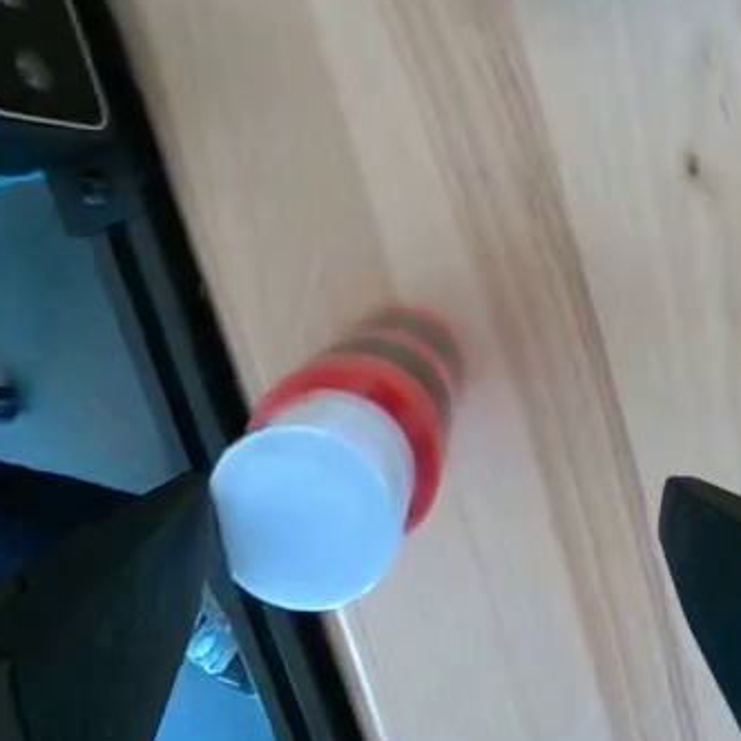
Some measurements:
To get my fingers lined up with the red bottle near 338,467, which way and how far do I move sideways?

That's 15 mm left.

